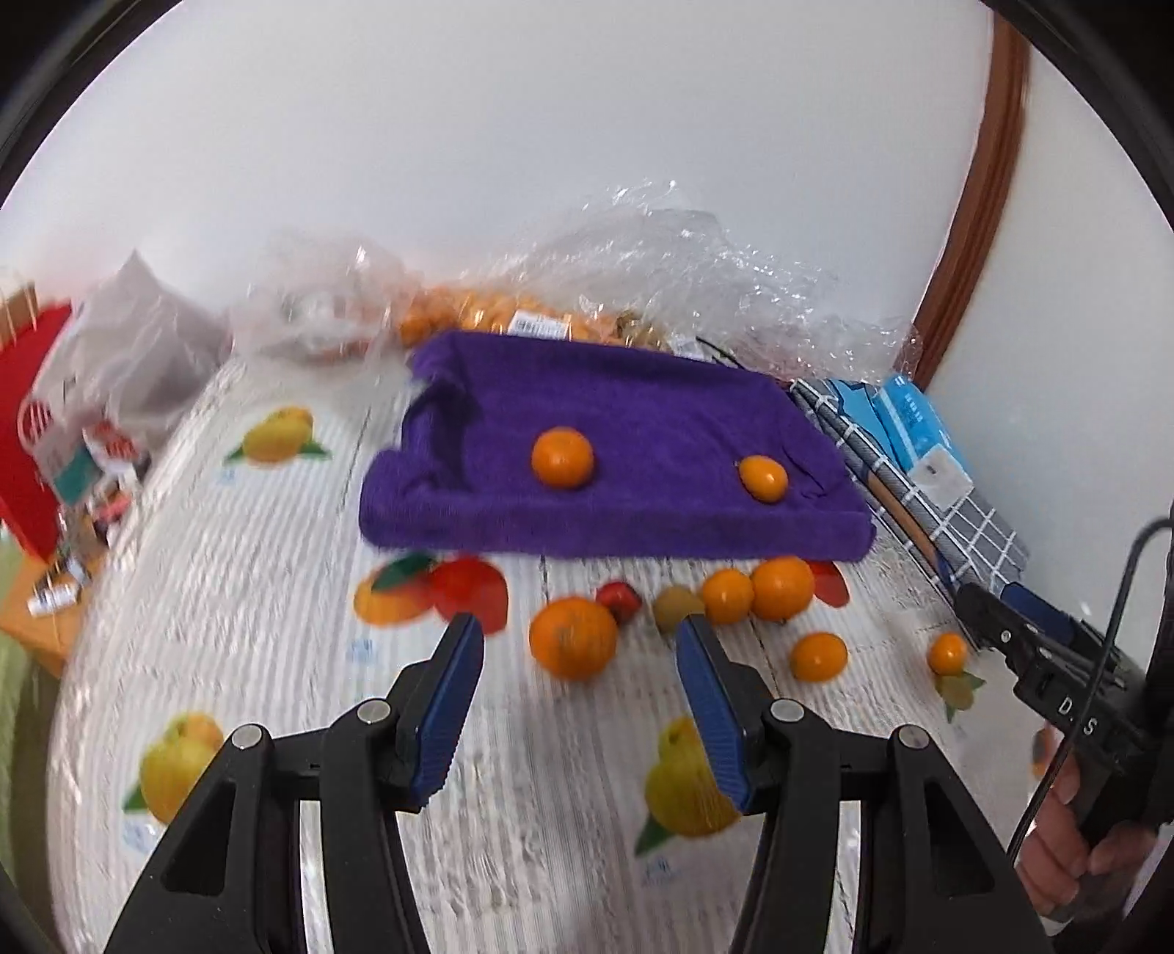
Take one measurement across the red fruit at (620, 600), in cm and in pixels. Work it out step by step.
True span ≈ 2.3 cm
Edge pixels: (604, 584), (635, 615)
Span in pixels = √((635 - 604)² + (615 - 584)²) = 44 px
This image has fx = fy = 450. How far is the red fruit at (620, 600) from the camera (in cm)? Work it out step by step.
Distance = focal length · true span / span in pixels = 450 · 2.3 / 44 = 23.5 cm
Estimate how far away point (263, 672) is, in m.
0.170
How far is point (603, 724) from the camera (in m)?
0.196
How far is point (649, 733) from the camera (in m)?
0.196
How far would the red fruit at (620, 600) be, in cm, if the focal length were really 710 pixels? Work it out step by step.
Distance = focal length · true span / span in pixels = 710 · 2.3 / 44 = 37.1 cm
